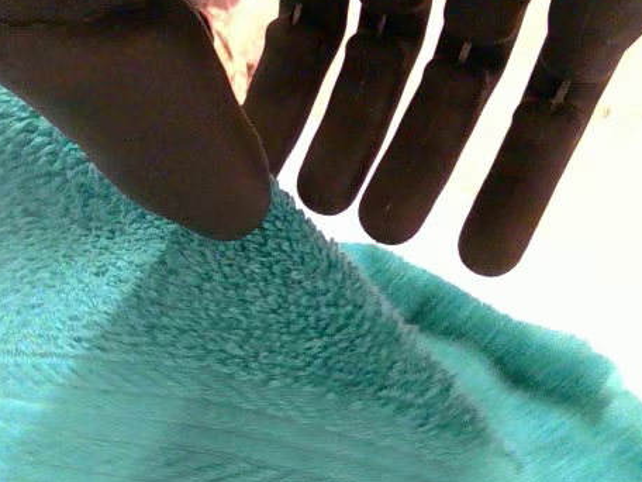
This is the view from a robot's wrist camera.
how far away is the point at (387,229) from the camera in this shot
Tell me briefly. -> The point at (387,229) lies at roughly 13.8 cm from the camera.
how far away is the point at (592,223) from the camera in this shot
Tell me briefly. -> The point at (592,223) lies at roughly 63.4 cm from the camera.
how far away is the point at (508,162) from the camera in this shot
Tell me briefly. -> The point at (508,162) lies at roughly 13.8 cm from the camera.
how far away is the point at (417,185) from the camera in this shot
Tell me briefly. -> The point at (417,185) lies at roughly 13.6 cm from the camera.
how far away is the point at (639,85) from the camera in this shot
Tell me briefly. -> The point at (639,85) lies at roughly 58.6 cm from the camera.
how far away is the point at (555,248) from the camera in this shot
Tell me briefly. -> The point at (555,248) lies at roughly 61.4 cm from the camera.
